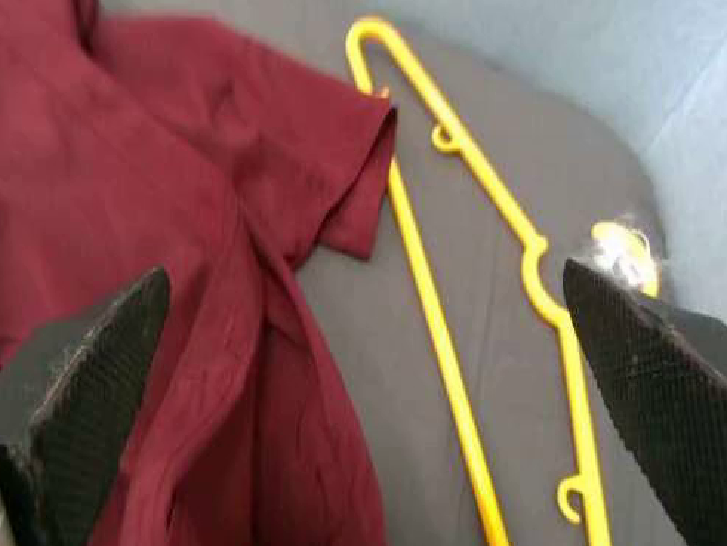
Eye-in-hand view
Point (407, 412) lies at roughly 29.5 centimeters from the camera.
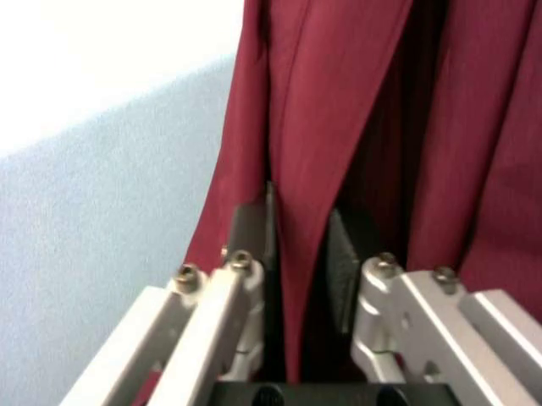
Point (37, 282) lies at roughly 42.6 centimeters from the camera.
